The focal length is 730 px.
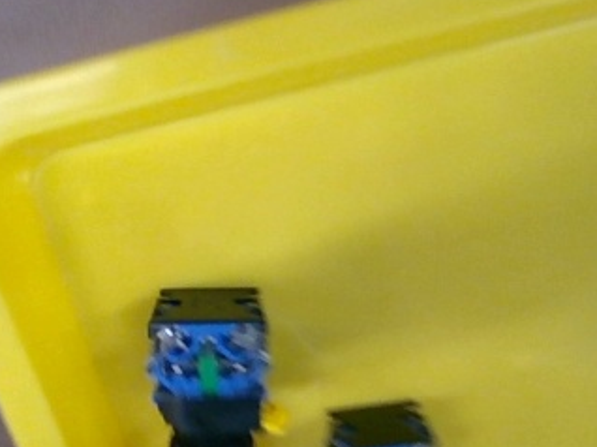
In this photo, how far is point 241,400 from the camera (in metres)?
0.215

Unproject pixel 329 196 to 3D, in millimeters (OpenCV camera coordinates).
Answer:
(10, -8, 230)

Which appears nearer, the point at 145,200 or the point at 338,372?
the point at 145,200

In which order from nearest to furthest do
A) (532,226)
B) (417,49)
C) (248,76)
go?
(248,76) → (417,49) → (532,226)

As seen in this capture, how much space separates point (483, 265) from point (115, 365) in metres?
0.127

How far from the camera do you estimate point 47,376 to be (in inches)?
8.42

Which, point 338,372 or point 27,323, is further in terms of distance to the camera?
point 338,372

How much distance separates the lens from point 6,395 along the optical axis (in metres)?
0.207

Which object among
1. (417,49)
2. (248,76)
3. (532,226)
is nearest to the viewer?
(248,76)

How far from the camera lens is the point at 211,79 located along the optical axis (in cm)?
19.2

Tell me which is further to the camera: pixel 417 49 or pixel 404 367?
pixel 404 367

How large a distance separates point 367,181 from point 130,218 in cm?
7.5

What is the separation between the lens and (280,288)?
23.8 centimetres

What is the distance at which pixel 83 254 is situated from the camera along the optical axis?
0.752 feet

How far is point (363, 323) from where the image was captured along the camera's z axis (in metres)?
0.244

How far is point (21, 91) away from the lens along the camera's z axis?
0.190m

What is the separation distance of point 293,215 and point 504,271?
0.239ft

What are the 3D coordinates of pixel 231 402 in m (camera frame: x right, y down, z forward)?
(-0.020, 0.054, 0.215)

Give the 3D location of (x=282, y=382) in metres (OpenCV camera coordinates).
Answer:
(-0.006, 0.055, 0.248)

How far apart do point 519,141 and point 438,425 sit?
10.3cm

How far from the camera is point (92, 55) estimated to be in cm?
21.4

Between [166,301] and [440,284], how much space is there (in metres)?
0.090

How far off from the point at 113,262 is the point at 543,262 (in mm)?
141
